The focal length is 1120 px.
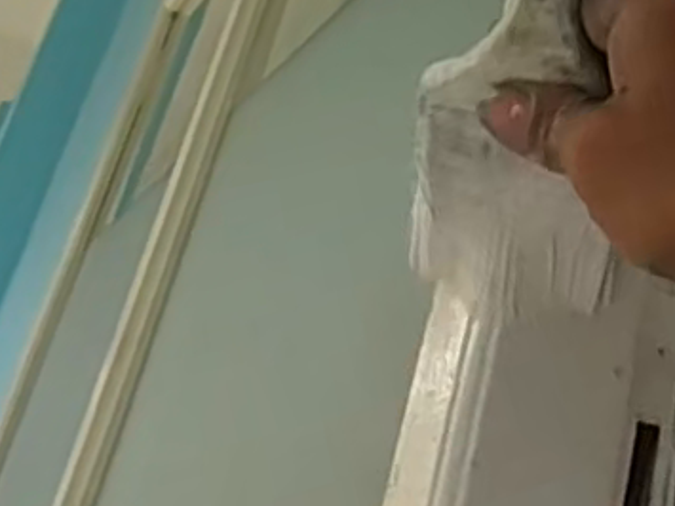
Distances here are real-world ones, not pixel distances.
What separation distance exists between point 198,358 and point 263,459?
112mm

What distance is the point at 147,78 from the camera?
187.1 centimetres

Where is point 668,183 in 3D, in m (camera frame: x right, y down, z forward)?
(0.087, -0.018, 0.287)

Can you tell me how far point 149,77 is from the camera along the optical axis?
187.0 cm

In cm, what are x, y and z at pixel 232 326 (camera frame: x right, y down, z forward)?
(-9.6, 6.7, 109.6)

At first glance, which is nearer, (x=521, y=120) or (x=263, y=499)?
(x=521, y=120)

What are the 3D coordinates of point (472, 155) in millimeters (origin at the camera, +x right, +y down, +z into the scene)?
(45, -33, 375)

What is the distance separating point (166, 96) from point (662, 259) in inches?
61.41

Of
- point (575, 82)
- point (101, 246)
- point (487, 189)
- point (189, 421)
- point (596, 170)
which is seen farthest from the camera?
point (101, 246)

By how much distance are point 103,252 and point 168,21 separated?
1.432 ft

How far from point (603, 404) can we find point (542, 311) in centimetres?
4.5

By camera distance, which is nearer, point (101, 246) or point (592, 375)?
point (592, 375)

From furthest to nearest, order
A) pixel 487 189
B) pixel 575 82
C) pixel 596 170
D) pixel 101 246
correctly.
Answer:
pixel 101 246 → pixel 487 189 → pixel 575 82 → pixel 596 170

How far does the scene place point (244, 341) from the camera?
1.09 meters

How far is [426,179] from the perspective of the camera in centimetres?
39.0

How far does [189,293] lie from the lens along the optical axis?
1086mm

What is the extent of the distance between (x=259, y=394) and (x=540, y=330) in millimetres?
703

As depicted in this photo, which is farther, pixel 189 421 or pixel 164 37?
pixel 164 37

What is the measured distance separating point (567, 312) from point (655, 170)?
123 mm

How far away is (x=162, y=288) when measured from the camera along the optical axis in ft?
3.51

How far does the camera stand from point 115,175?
5.833 ft

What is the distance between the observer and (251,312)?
42.95 inches

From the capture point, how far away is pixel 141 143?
5.932 feet
